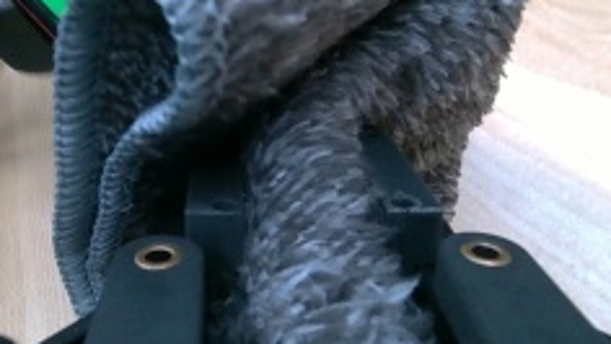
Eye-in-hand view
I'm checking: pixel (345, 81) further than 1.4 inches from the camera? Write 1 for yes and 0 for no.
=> 1
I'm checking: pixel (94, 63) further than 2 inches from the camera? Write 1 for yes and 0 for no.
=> 1
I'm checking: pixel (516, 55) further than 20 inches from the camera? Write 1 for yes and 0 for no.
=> 0
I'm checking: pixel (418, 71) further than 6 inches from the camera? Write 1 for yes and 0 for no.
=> 0
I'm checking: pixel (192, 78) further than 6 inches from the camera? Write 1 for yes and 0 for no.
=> 0
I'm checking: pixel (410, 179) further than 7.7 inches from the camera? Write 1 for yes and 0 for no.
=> 0
